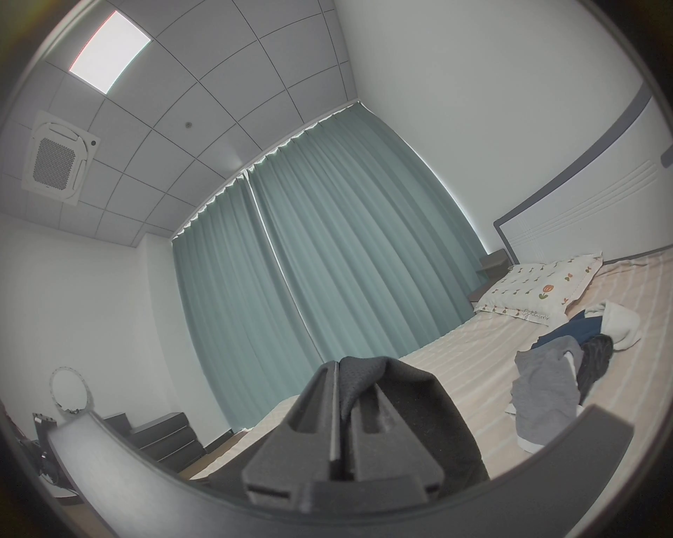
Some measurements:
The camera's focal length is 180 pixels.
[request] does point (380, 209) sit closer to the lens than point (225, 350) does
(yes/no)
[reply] Yes.
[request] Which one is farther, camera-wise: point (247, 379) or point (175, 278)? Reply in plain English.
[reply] Comparing point (247, 379) with point (175, 278), the object at greater depth is point (175, 278).
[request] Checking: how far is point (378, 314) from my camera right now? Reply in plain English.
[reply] From where the picture was taken, point (378, 314) is about 1.45 m away.
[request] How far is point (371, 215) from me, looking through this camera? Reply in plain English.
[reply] From the viewpoint of this photo, point (371, 215) is 1.56 m away.
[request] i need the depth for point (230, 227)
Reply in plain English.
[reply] From the lens, point (230, 227) is about 1.93 m away.
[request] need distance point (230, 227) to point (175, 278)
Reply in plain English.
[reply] The straight-line distance between point (230, 227) and point (175, 278) is 1.23 m.
